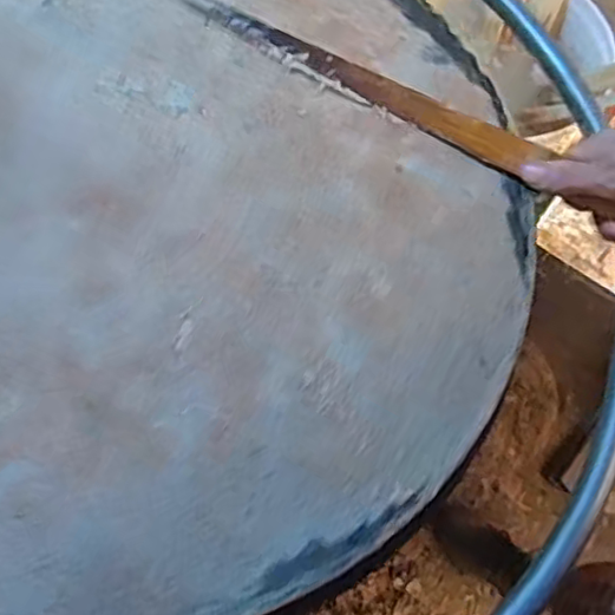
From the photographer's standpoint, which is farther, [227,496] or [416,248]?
[416,248]

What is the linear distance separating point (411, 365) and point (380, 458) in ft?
0.219

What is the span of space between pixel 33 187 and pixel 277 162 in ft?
0.608

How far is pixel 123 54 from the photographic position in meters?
0.543

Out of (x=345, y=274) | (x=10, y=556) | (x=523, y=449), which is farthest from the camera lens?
(x=523, y=449)

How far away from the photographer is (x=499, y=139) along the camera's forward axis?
0.533 m

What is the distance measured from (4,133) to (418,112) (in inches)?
12.61

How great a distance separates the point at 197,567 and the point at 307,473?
0.088 m

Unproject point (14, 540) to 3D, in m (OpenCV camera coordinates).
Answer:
(-0.177, 0.140, 0.385)

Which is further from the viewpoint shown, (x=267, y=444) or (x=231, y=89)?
(x=231, y=89)

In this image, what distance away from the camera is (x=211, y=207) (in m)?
0.491

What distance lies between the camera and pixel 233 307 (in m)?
0.463

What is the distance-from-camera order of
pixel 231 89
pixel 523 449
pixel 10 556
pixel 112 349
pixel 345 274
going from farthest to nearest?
pixel 523 449
pixel 231 89
pixel 345 274
pixel 112 349
pixel 10 556

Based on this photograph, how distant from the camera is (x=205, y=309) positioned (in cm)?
46.0

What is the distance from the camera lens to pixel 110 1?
22.23 inches

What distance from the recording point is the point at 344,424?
445 mm

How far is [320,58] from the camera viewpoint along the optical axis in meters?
0.553

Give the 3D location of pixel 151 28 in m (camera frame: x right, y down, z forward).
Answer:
(-0.133, -0.234, 0.554)

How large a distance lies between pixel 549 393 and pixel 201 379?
843mm

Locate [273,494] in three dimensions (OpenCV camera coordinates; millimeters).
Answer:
(-24, 116, 424)

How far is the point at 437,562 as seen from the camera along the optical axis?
1261mm

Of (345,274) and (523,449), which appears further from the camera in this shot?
(523,449)

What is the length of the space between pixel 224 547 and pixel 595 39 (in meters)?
0.743
